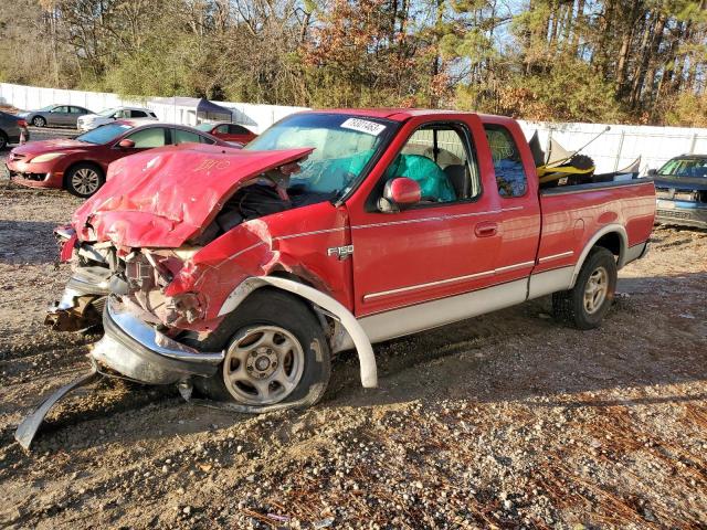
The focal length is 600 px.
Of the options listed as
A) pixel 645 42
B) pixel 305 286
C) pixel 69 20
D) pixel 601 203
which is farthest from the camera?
pixel 69 20

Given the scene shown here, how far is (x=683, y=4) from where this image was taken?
73.5 ft

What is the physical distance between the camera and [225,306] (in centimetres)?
332

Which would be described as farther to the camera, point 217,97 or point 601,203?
point 217,97

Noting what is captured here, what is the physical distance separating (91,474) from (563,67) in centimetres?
2744

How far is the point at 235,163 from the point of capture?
370 centimetres

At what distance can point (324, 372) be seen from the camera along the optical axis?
3.78 metres

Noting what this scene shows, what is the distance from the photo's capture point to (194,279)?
3219 millimetres

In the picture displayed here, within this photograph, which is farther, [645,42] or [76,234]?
[645,42]

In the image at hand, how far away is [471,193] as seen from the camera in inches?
179

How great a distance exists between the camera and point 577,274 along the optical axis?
5.70 m

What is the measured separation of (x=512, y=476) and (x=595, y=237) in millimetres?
3086

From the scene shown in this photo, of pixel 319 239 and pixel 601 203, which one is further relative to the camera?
pixel 601 203

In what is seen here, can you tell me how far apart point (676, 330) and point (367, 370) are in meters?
4.14

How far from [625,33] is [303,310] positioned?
27.4m

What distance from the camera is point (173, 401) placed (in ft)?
12.5

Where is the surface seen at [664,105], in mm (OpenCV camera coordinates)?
(13555, -6958, 26094)

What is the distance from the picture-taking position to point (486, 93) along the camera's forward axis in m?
28.7

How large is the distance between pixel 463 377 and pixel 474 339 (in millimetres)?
890

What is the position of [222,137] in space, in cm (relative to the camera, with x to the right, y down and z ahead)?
(-402, -392, 1839)

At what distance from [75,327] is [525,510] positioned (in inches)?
132

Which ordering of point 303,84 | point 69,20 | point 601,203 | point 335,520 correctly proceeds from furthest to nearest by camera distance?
point 69,20 → point 303,84 → point 601,203 → point 335,520

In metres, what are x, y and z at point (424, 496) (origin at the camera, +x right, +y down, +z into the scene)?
(0.37, 1.20, 3.10)
